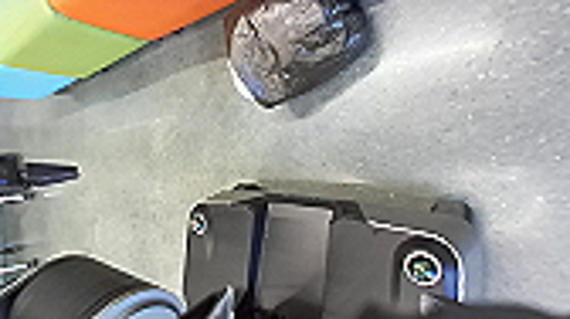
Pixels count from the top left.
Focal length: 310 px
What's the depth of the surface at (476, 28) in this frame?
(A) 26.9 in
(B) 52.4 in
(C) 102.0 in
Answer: (A)
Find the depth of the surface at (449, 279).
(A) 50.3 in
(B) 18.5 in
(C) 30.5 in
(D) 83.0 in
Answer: (B)
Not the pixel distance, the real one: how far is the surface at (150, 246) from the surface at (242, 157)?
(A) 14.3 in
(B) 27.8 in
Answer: (B)
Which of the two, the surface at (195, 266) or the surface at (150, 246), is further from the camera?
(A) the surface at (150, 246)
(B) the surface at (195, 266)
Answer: (A)
